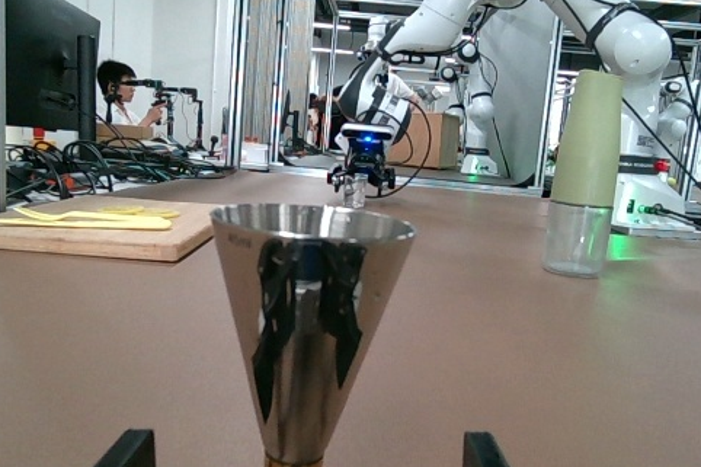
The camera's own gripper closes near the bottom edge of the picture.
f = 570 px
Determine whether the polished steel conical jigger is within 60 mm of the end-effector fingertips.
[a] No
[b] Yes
a
